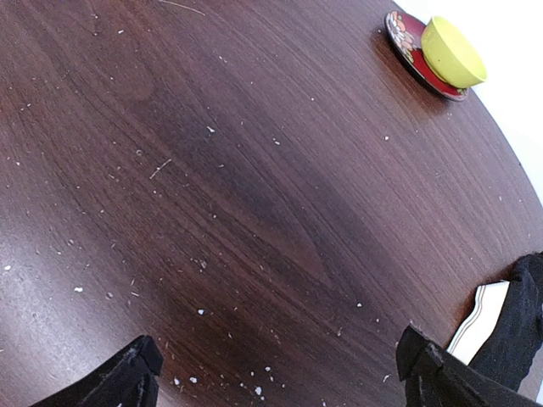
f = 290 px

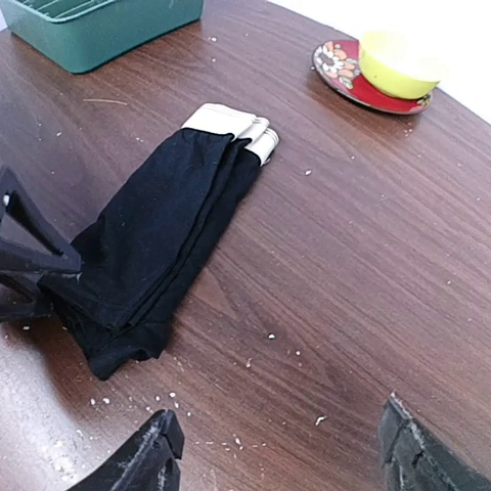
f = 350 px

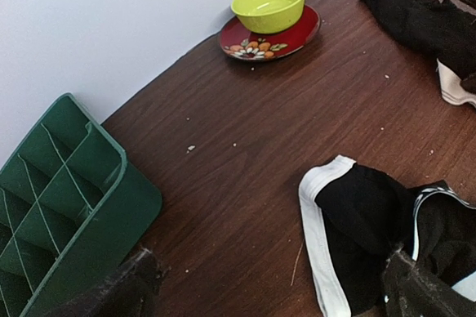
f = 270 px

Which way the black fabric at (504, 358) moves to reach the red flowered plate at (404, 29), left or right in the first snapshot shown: left.
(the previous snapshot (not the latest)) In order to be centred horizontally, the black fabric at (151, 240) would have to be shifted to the right.
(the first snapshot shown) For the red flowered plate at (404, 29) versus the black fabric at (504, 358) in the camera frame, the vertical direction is up.
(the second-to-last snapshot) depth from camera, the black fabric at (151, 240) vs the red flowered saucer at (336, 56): closer
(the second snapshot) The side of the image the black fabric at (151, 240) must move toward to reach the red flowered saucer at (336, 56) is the right.
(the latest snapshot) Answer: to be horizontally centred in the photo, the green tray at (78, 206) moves right.
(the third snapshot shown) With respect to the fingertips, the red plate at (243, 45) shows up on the left side of the frame.
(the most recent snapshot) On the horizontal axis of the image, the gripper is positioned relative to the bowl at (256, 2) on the right.
